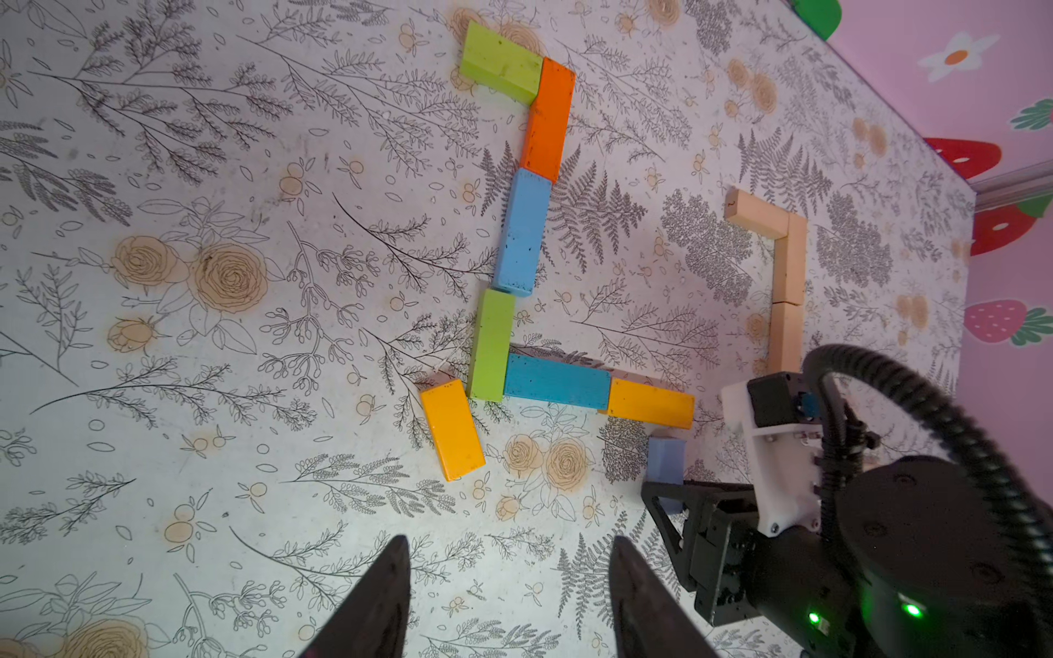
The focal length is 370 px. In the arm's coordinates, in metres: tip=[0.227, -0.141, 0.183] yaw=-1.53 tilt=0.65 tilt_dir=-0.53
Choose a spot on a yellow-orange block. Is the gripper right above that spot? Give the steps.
Yellow-orange block: pixel (444, 401)
Going straight down, the gripper lands at: (418, 435)
Error right in the image ≈ 0.015 m
Error up in the image ≈ 0.023 m
Image right, in the arm's axes = (cos(yaw), sin(yaw)) = (cos(-1.53), sin(-1.53)) = (0.041, -0.999)
Image up, in the arm's axes = (-sin(yaw), cos(yaw)) = (0.999, 0.041)
Move = error right * image right + error up * image up = 0.015 * (0.041, -0.999) + 0.023 * (0.999, 0.041) = (0.024, -0.014) m
New position = tip + move = (0.227, -0.141) + (0.024, -0.014) = (0.251, -0.155) m
Distance to move = sqrt(0.024^2 + (-0.014)^2) = 0.028 m
Lined up (within 0.02 m)? 0.028 >= 0.02, so no
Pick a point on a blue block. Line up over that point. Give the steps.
Blue block: pixel (532, 188)
Going straight down, the gripper lands at: (418, 435)
Error right in the image ≈ 0.079 m
Error up in the image ≈ 0.171 m
Image right, in the arm's axes = (cos(yaw), sin(yaw)) = (cos(-1.53), sin(-1.53)) = (0.041, -0.999)
Image up, in the arm's axes = (-sin(yaw), cos(yaw)) = (0.999, 0.041)
Move = error right * image right + error up * image up = 0.079 * (0.041, -0.999) + 0.171 * (0.999, 0.041) = (0.174, -0.072) m
New position = tip + move = (0.227, -0.141) + (0.174, -0.072) = (0.401, -0.213) m
Distance to move = sqrt(0.174^2 + (-0.072)^2) = 0.188 m
Lined up before the move (within 0.02 m)? 0.188 >= 0.02, so no
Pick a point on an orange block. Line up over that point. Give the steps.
Orange block: pixel (550, 111)
Going straight down, the gripper lands at: (418, 435)
Error right in the image ≈ 0.094 m
Error up in the image ≈ 0.230 m
Image right, in the arm's axes = (cos(yaw), sin(yaw)) = (cos(-1.53), sin(-1.53)) = (0.041, -0.999)
Image up, in the arm's axes = (-sin(yaw), cos(yaw)) = (0.999, 0.041)
Move = error right * image right + error up * image up = 0.094 * (0.041, -0.999) + 0.230 * (0.999, 0.041) = (0.234, -0.084) m
New position = tip + move = (0.227, -0.141) + (0.234, -0.084) = (0.461, -0.225) m
Distance to move = sqrt(0.234^2 + (-0.084)^2) = 0.249 m
Lined up before the move (within 0.02 m)? 0.249 >= 0.02, so no
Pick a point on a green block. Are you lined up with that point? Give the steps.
Green block: pixel (499, 62)
Going straight down, the gripper lands at: (418, 435)
Error right in the image ≈ 0.053 m
Error up in the image ≈ 0.256 m
Image right, in the arm's axes = (cos(yaw), sin(yaw)) = (cos(-1.53), sin(-1.53)) = (0.041, -0.999)
Image up, in the arm's axes = (-sin(yaw), cos(yaw)) = (0.999, 0.041)
Move = error right * image right + error up * image up = 0.053 * (0.041, -0.999) + 0.256 * (0.999, 0.041) = (0.258, -0.042) m
New position = tip + move = (0.227, -0.141) + (0.258, -0.042) = (0.485, -0.183) m
Distance to move = sqrt(0.258^2 + (-0.042)^2) = 0.261 m
Lined up (within 0.02 m)? 0.261 >= 0.02, so no
